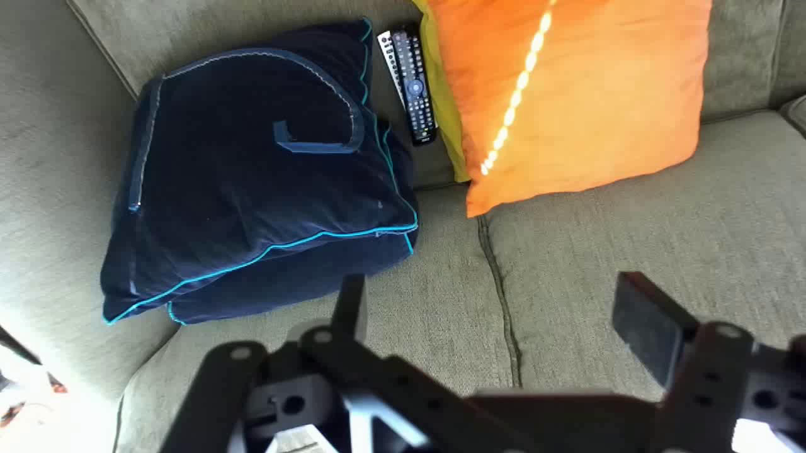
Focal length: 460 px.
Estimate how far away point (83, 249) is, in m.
0.722
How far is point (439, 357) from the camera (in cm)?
68.0
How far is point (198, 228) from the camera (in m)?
0.579
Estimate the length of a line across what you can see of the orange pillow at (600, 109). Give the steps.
True size ≈ 41.5 cm
Endpoints: (434, 109), (702, 109)
Apparent size = 702 - 434 = 268 px
